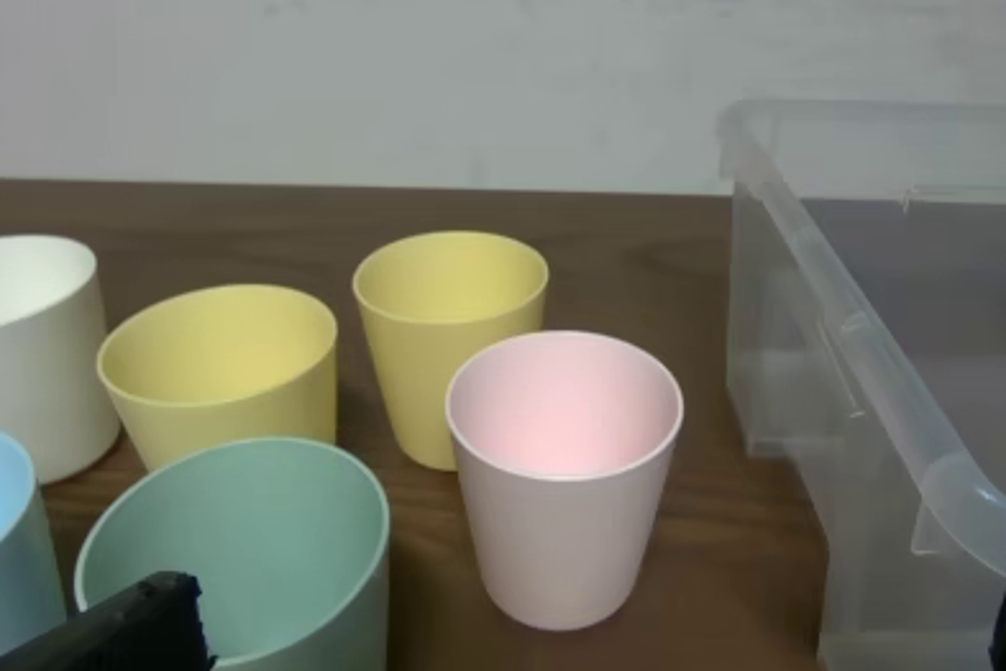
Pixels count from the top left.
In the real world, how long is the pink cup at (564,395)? 10.0 cm
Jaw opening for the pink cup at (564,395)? 6.4 cm
